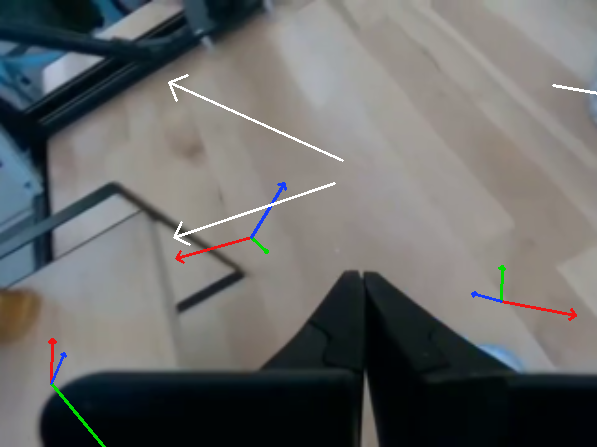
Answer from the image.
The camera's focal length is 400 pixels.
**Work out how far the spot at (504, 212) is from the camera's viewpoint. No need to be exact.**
34 centimeters

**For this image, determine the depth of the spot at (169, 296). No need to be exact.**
27 centimeters

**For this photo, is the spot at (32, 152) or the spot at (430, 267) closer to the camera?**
The spot at (430, 267)

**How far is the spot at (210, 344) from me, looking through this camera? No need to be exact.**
40 centimeters

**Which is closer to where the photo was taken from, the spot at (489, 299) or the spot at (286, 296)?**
The spot at (489, 299)

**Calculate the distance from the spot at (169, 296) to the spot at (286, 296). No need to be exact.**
14 centimeters

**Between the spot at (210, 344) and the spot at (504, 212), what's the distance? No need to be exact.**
30 centimeters

